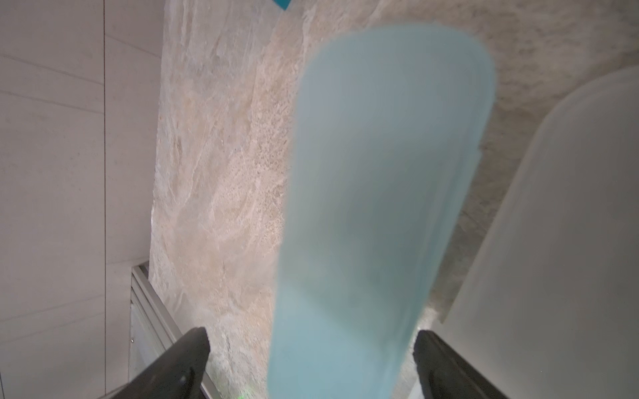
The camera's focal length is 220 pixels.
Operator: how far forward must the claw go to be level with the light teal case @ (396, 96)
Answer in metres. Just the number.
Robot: 0.064
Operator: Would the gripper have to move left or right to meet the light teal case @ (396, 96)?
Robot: right
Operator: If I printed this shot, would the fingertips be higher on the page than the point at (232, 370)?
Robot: yes
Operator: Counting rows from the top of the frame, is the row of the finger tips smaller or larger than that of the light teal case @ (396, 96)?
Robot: larger
